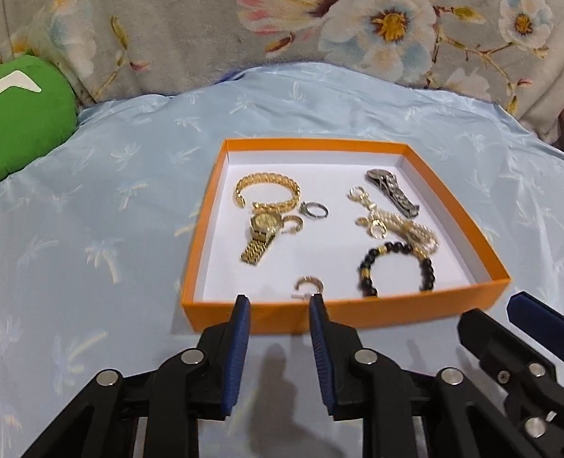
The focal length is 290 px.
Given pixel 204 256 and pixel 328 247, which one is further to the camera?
pixel 328 247

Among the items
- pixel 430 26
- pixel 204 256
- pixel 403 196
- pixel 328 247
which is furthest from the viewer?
pixel 430 26

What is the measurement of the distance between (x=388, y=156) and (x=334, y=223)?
13.3 cm

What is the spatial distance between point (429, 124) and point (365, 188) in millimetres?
217

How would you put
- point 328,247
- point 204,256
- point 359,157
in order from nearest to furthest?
point 204,256
point 328,247
point 359,157

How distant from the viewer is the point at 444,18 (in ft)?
1.15

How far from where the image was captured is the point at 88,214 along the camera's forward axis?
23.7 cm

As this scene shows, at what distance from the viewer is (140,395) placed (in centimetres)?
6.5

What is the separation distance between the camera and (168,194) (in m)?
0.26

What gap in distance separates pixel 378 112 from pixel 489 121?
0.803 feet

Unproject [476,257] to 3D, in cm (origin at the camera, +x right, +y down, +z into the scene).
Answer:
(15.1, 2.2, 18.5)

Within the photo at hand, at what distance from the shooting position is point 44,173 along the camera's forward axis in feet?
0.98

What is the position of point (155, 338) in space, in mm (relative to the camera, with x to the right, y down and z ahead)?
(-75, 65, 150)

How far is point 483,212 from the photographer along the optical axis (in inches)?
10.10

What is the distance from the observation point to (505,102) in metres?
0.45

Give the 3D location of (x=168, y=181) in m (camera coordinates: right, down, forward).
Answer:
(-0.119, -0.050, 0.280)

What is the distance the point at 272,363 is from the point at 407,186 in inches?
9.11

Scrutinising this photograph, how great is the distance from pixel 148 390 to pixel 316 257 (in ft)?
0.51

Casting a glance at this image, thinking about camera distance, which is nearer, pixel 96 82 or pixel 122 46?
pixel 122 46

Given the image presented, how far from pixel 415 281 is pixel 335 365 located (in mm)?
137

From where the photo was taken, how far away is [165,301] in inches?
6.72

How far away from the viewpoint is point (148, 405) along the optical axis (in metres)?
0.06
